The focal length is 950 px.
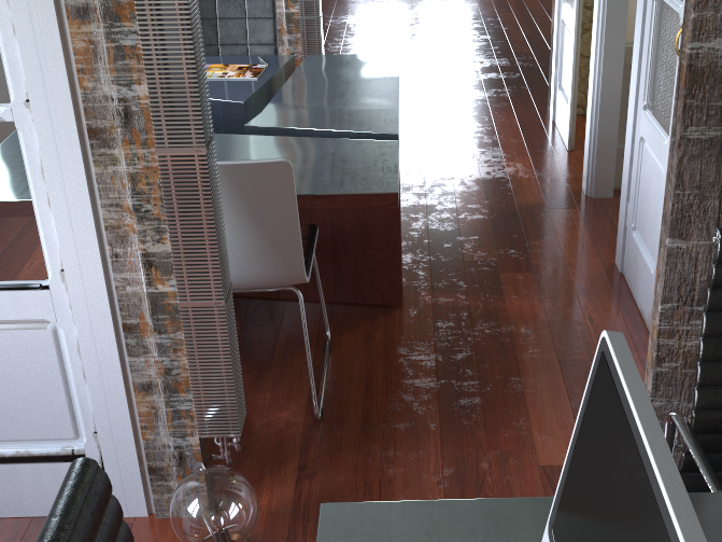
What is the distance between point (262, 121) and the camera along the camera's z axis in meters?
3.69

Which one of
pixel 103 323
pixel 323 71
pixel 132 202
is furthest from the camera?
pixel 323 71

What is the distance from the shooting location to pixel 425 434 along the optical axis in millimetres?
2979

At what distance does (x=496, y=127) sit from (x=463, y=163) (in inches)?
24.0

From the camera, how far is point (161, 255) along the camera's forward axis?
2.33m

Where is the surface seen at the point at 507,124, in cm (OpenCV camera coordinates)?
(86, -87, 557)

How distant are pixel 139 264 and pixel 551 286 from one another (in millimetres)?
1947

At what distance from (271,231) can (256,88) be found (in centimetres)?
151

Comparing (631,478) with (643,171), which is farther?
(643,171)

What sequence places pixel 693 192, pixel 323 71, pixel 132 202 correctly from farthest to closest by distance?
pixel 323 71
pixel 132 202
pixel 693 192

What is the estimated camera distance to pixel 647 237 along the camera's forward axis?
3.48m

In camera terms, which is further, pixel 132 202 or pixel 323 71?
pixel 323 71

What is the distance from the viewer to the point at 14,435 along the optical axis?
264cm

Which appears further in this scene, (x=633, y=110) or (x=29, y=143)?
(x=633, y=110)

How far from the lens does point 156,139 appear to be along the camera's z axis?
2.17 m

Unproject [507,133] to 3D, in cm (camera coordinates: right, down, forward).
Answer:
(84, -79, 544)

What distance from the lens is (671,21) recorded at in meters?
3.09

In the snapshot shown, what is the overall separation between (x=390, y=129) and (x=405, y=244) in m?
0.76

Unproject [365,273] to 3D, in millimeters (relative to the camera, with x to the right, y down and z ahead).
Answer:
(18, 8, 3658)

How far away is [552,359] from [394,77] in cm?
154

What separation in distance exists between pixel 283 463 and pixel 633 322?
1.45 metres

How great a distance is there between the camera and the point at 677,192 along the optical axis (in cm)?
210

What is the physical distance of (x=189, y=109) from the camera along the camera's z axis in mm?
2131
